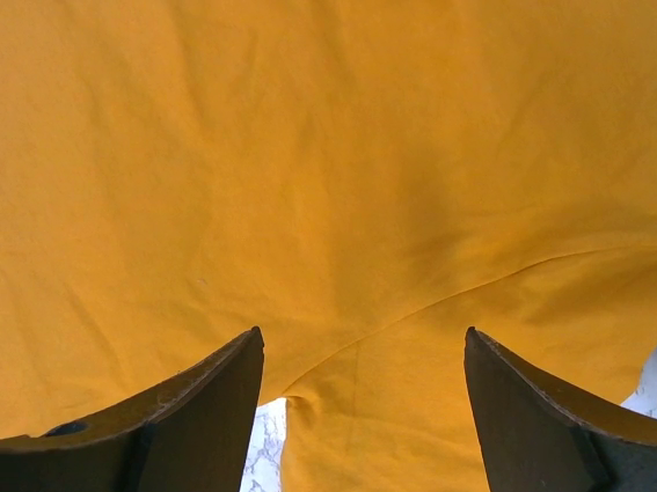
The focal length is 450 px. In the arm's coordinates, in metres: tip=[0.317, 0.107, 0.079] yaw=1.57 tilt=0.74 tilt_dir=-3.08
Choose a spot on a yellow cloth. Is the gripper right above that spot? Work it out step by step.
Yellow cloth: pixel (364, 180)
Going straight down, the gripper lands at: (372, 305)
Error right in the image: about -0.003 m
Error up in the image: about 0.058 m
Image right, in the arm's axes = (cos(yaw), sin(yaw)) = (cos(1.57), sin(1.57)) = (0.001, 1.000)
Image up, in the arm's axes = (-sin(yaw), cos(yaw)) = (-1.000, 0.001)
Move = error right * image right + error up * image up = -0.003 * (0.001, 1.000) + 0.058 * (-1.000, 0.001) = (-0.058, -0.003) m
New position = tip + move = (0.317, 0.107) + (-0.058, -0.003) = (0.259, 0.104) m
Length of the move = sqrt((-0.058)^2 + (-0.003)^2) = 0.058 m
Lined up (within 0.02 m)? 0.058 >= 0.02, so no
